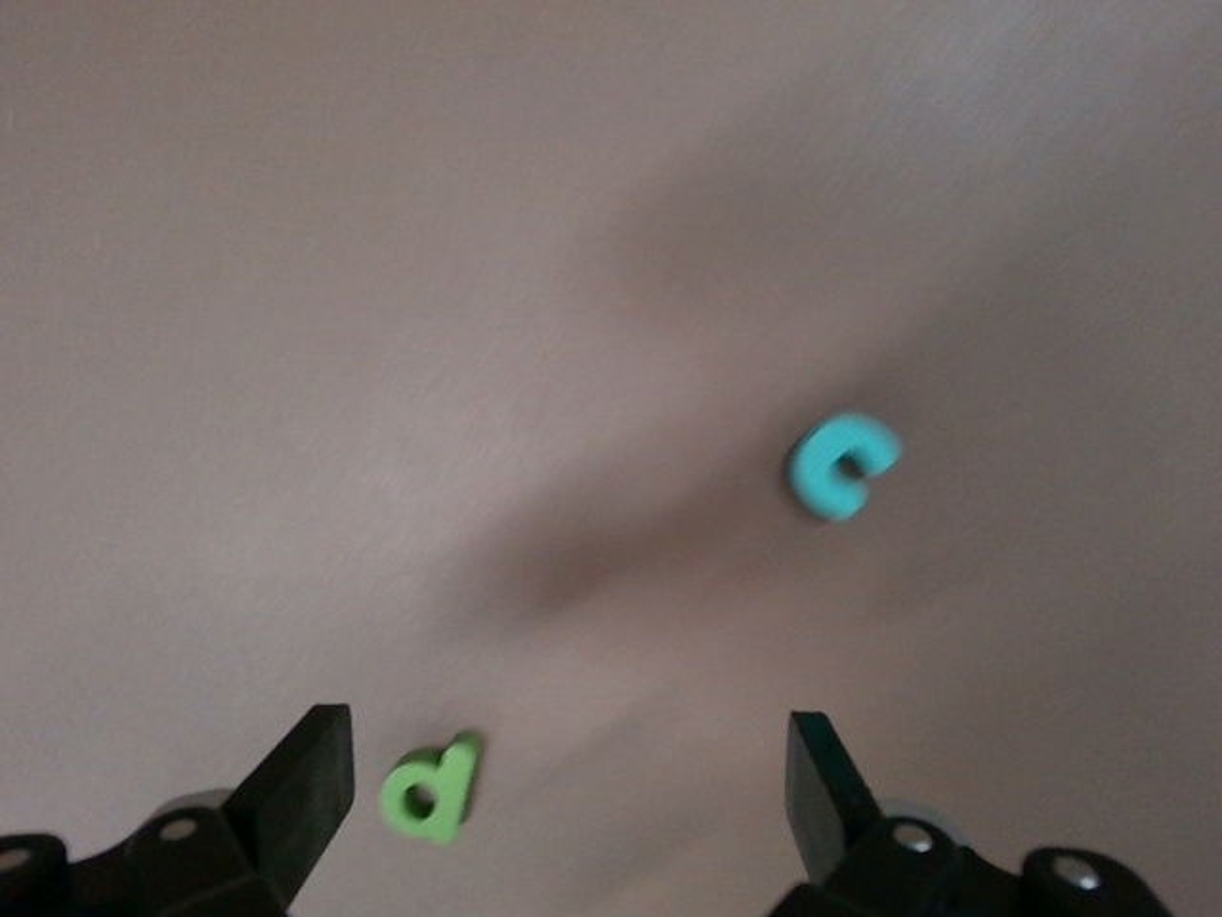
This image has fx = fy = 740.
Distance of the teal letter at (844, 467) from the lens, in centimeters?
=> 19.9 cm.
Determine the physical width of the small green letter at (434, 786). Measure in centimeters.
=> 2.4 cm.
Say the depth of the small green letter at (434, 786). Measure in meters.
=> 0.214 m.
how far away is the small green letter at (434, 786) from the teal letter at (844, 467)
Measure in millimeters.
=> 148 mm.
